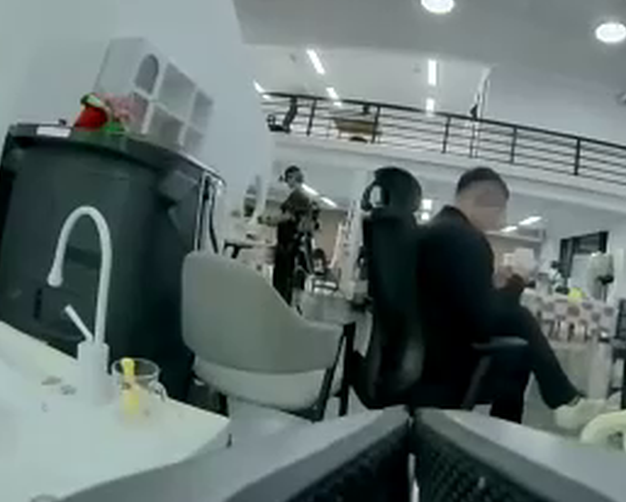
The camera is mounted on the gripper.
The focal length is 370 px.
Prompt: How far is the surface at (600,171) from me, looking through this camera? Round it. Answer in a sentence.
Response: It's roughly 5.2 metres from the lens.

Prompt: camera to the surface at (495,127) longer than camera to the surface at (403,339)?
Response: Yes

Prompt: What's the camera's distance to the surface at (337,91)? Round it. Tell me briefly.
Response: Around 7.2 metres.

Prompt: Which of these two is further from the camera: the surface at (349,54), the surface at (563,413)? Answer in a sentence.
Response: It would be the surface at (349,54).

